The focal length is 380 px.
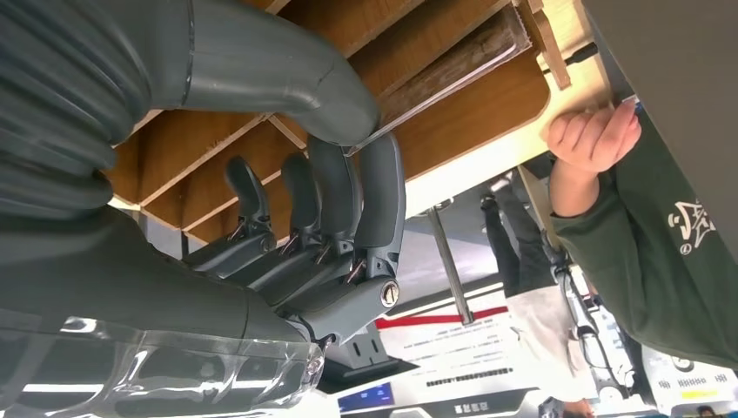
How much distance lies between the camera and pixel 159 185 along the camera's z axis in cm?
18.3

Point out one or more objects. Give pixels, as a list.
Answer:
- flat card (435, 87)

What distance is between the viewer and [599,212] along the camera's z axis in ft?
2.036

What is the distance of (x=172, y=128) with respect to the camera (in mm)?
182

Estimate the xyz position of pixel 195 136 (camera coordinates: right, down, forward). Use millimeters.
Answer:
(-78, -35, 170)

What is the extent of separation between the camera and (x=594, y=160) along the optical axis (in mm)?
433

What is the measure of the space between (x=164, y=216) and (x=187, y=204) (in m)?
0.014

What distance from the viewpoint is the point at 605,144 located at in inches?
16.38

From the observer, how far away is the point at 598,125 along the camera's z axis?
1.374 ft

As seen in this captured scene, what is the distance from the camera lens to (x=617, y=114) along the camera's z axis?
0.406m

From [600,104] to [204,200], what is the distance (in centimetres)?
43.7

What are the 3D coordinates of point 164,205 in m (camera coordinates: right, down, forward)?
(-0.110, -0.005, 0.202)

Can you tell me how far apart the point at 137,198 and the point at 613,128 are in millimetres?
454

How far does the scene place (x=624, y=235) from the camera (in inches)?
24.30
